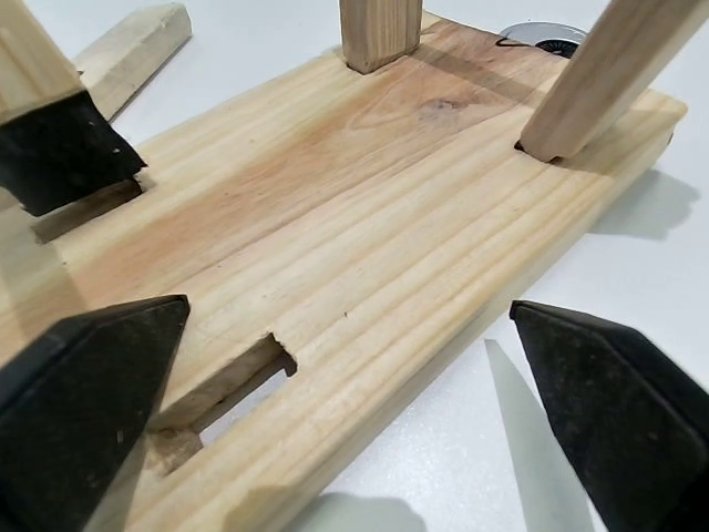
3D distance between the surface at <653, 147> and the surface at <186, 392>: 17.5 cm
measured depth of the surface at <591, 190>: 11.2 cm
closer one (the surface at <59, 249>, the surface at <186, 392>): the surface at <186, 392>
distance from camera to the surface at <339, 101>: 15.0 cm
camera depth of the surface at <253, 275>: 10.4 cm
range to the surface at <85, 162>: 11.3 cm
